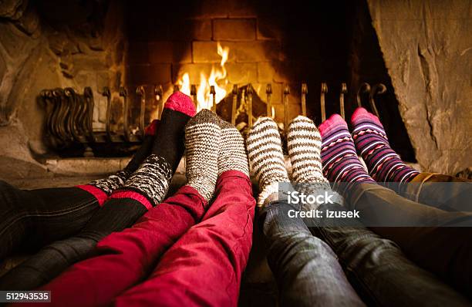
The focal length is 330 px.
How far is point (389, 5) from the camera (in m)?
1.131
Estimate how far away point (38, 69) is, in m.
1.253
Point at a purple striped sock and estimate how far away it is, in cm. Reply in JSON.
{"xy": [378, 150], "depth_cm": 99.9}
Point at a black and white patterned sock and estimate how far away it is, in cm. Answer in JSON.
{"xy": [161, 153], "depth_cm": 92.4}
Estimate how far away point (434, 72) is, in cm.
110.3
